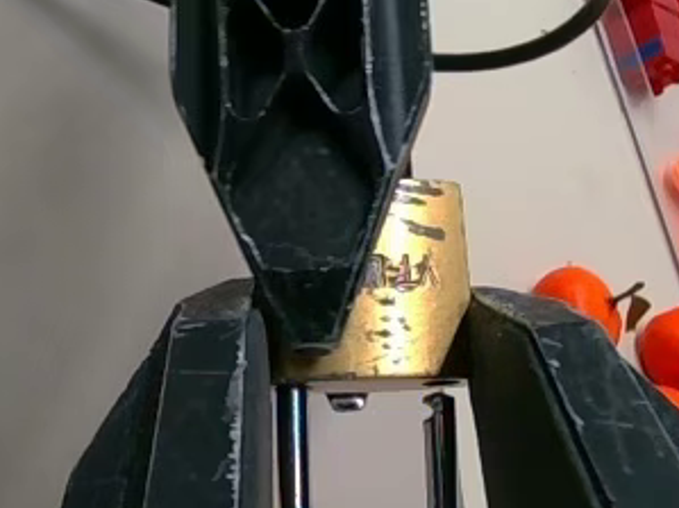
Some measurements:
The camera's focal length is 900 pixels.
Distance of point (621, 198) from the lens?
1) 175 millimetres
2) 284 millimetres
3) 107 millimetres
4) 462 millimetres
4
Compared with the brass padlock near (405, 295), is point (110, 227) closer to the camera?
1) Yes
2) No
2
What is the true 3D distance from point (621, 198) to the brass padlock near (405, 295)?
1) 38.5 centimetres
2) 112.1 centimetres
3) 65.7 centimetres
1
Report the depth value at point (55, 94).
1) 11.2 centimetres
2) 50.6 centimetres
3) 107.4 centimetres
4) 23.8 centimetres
4
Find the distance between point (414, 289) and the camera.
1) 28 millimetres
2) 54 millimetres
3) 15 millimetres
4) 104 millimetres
4
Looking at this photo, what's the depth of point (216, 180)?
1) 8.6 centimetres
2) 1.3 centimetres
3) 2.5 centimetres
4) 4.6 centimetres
1
